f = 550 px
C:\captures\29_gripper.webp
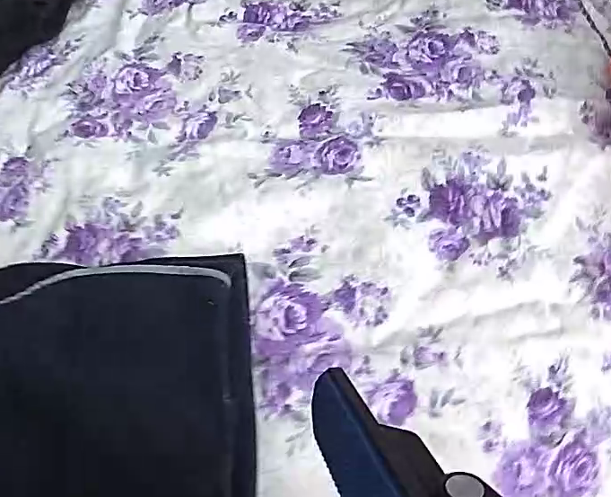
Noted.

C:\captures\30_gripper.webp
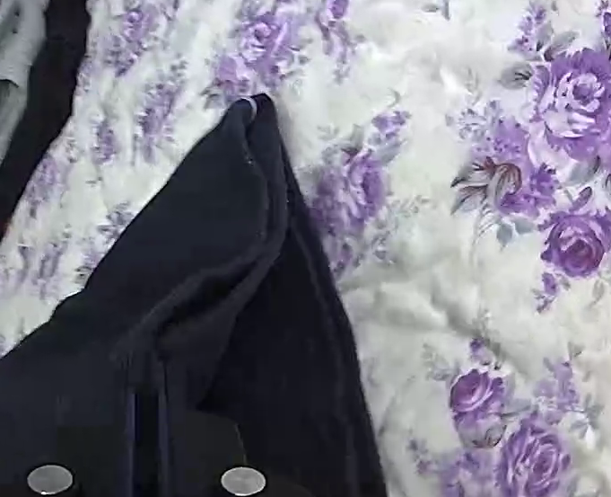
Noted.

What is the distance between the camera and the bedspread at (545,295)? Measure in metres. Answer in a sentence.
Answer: The bedspread at (545,295) appears at a camera distance of 0.129 m.
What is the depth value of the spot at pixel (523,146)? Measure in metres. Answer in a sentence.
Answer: The spot at pixel (523,146) lies at roughly 0.140 m from the camera.
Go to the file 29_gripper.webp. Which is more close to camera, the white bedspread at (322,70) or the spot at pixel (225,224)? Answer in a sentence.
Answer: Between the white bedspread at (322,70) and the spot at pixel (225,224), the lens is nearest to the spot at pixel (225,224).
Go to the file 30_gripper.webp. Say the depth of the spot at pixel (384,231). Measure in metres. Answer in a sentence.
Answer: The camera is separated from the spot at pixel (384,231) by 0.171 m.
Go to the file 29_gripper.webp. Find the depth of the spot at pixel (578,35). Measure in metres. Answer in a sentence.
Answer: The spot at pixel (578,35) lies at roughly 0.269 m from the camera.
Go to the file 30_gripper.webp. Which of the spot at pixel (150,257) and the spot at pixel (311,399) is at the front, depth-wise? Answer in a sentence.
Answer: Of the two, the spot at pixel (150,257) and the spot at pixel (311,399), the one nearest the camera is the spot at pixel (311,399).
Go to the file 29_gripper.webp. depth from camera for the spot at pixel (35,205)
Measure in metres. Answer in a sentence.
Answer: The depth at the spot at pixel (35,205) is 0.245 m.
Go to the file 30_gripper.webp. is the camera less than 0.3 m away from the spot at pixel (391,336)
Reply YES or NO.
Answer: YES
